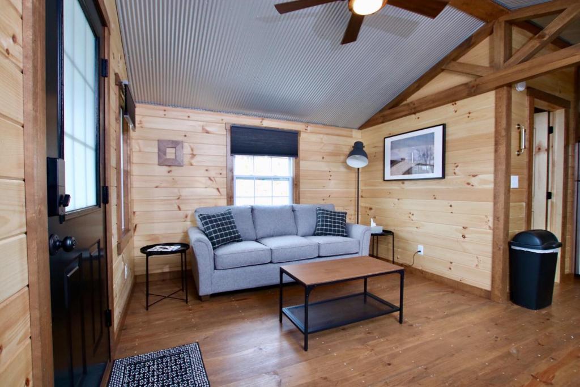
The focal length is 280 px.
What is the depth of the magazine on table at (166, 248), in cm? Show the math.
Edge pixels: (149, 248), (180, 248)
Real size ≈ 30.7 cm
Size in the image = 180 − 149 = 31 px
Distance from the camera = focal length × real size ÷ size in the image = 280 × 30.7 ÷ 31 = 277.3 cm
